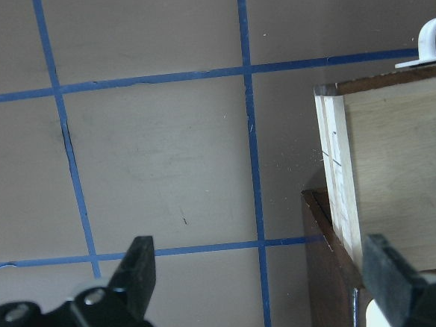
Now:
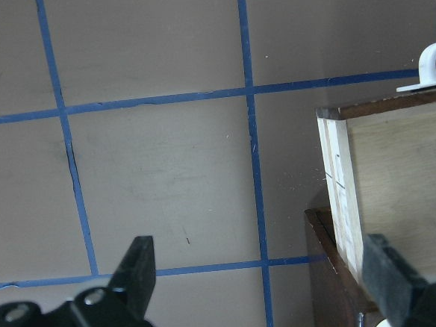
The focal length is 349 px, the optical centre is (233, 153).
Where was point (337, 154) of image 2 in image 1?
[334, 131]
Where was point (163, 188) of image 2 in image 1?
[159, 168]
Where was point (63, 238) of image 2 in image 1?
[60, 218]
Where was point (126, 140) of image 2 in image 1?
[122, 120]
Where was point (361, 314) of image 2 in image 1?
[355, 290]
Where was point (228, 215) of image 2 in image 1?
[224, 195]
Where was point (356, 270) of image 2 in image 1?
[351, 247]
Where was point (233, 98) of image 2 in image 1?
[230, 77]
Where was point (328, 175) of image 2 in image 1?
[324, 153]
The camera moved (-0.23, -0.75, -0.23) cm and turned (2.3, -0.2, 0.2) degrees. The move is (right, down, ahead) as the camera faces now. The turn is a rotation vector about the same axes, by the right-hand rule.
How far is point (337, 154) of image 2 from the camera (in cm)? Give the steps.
In image 1: (334, 131)
Lens distortion: small
Corrected for the turn = (334, 131) rotated by (-2.3, 0.2, -0.2) degrees = (335, 145)
Disparity in y = 145 - 154 = -9 px, too small to triangulate
Depth by eye ≈ 28.2 cm
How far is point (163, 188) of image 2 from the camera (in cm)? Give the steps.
In image 1: (159, 168)
Lens distortion: small
Corrected for the turn = (159, 168) rotated by (-2.3, 0.2, -0.2) degrees = (160, 182)
Disparity in y = 182 - 188 = -6 px, too small to triangulate
Depth by eye ≈ 45.5 cm
